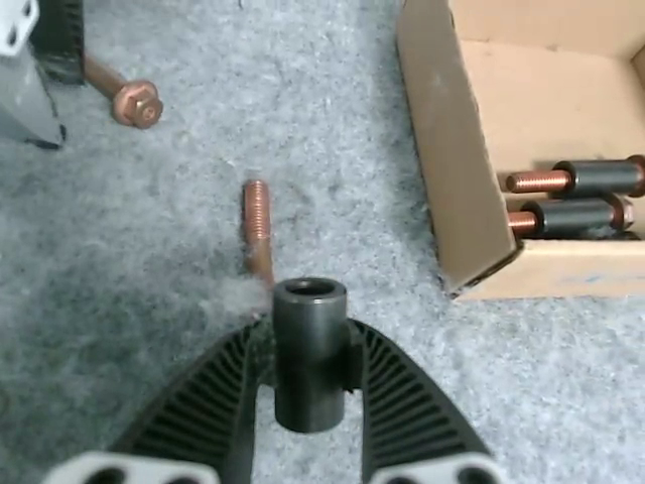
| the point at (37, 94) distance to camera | 0.14 metres |
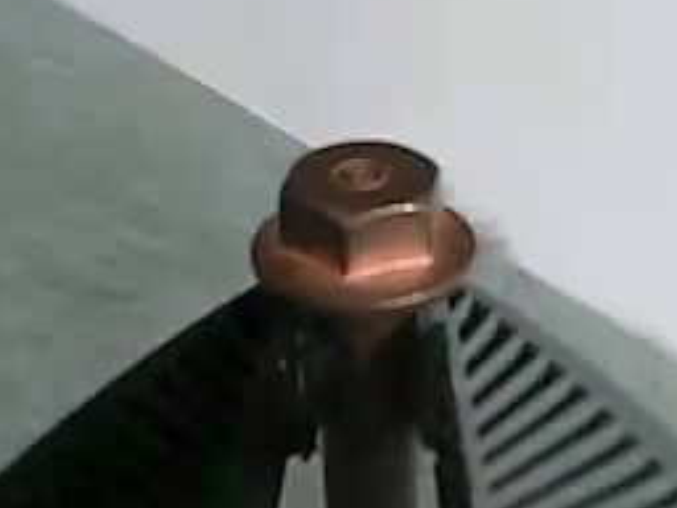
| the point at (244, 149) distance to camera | 0.50 metres |
